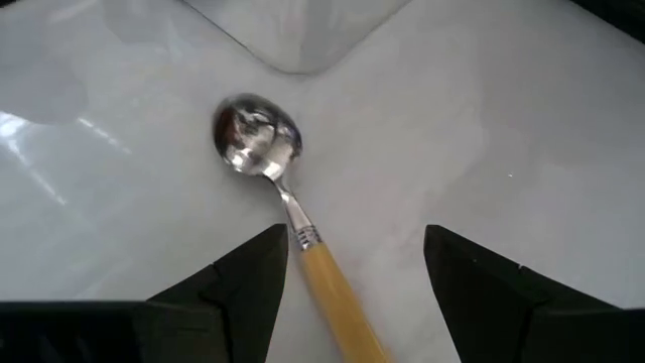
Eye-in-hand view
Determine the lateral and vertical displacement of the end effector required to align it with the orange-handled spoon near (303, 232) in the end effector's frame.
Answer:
21 millimeters to the left, 20 millimeters down.
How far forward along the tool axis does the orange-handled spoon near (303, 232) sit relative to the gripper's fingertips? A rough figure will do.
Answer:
40 millimeters.
